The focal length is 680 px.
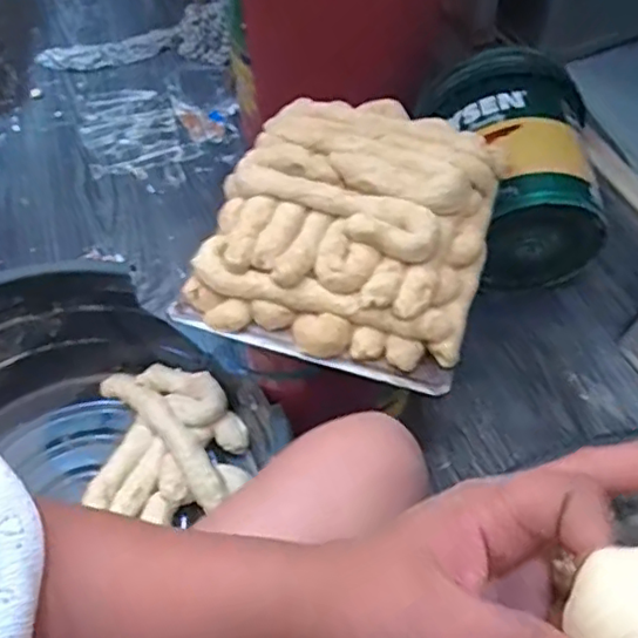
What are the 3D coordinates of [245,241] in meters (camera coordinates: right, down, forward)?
(-0.083, -0.088, 0.764)

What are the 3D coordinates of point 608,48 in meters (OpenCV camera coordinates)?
(0.669, -0.625, 1.565)

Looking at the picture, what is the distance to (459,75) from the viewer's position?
1.112m

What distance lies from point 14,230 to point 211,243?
0.653 m

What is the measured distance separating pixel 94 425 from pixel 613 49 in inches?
55.81

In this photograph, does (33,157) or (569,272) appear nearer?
(569,272)

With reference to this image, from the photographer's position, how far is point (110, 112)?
58.41 inches

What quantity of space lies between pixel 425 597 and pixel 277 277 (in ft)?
1.791

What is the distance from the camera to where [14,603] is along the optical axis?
0.901ft

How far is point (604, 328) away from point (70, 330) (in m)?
0.886

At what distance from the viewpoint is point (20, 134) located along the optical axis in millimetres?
1472

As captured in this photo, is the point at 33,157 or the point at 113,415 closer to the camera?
the point at 113,415

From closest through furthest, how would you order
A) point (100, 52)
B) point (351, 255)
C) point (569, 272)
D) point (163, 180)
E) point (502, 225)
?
point (351, 255) < point (502, 225) < point (569, 272) < point (163, 180) < point (100, 52)

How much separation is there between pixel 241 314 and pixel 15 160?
88.8 centimetres

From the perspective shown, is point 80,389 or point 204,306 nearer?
point 204,306

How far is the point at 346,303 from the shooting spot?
0.736m

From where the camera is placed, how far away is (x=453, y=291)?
0.772 metres

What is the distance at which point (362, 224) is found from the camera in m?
0.754

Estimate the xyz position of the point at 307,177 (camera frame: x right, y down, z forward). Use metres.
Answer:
(-0.014, -0.171, 0.821)

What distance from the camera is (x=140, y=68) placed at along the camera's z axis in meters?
1.556

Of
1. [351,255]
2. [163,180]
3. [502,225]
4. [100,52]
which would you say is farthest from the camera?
[100,52]

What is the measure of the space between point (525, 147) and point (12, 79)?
121.9cm

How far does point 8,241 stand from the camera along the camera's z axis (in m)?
1.250
